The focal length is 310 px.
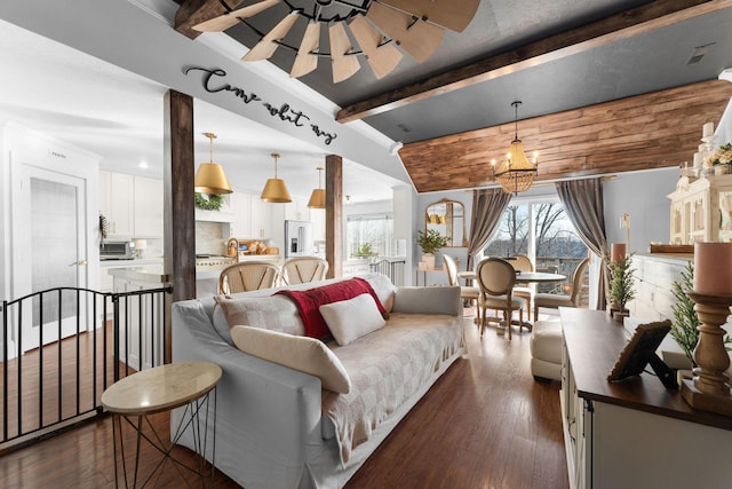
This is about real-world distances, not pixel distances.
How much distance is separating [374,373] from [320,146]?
8.91 ft

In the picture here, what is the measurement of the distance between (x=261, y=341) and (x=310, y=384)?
0.37 meters

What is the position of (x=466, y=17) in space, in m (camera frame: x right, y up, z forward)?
(0.42, 0.95, 1.29)

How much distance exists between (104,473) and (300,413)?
1.21m

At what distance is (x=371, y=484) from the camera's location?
1.52 m

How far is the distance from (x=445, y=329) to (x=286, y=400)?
1.75 meters

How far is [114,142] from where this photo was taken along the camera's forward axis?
3.59 m

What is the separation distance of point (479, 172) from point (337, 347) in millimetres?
4215

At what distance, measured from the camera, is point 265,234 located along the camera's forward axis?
7.23 metres

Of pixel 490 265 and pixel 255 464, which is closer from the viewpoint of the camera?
pixel 255 464

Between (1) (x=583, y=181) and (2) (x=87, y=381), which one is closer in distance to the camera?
(2) (x=87, y=381)

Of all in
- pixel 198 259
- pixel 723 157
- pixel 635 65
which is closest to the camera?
pixel 723 157

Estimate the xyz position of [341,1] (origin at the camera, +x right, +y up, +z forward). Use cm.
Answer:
(-10, 94, 119)

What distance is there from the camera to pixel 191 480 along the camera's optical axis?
1536 millimetres

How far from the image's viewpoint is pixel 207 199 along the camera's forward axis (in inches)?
233

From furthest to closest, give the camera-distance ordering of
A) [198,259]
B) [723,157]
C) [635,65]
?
[198,259] → [635,65] → [723,157]

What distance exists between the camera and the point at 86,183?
3.98m

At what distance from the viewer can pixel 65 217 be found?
376 cm

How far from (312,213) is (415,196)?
10.4ft

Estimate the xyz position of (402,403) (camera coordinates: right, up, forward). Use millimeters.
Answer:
(237, -1045, 2016)

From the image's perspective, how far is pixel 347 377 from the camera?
4.80 feet

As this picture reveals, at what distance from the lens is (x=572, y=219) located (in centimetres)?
486

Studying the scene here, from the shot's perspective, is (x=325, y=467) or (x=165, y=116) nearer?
(x=325, y=467)
